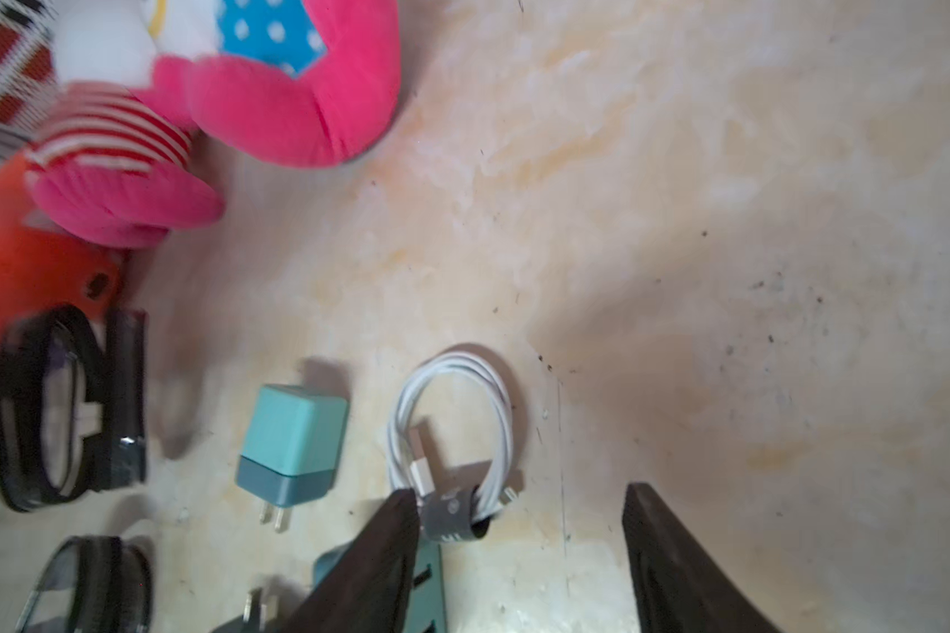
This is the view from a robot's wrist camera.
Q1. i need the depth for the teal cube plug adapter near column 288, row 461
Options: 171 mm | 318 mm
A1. 171 mm

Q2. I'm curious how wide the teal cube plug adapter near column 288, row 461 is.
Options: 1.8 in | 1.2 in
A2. 1.8 in

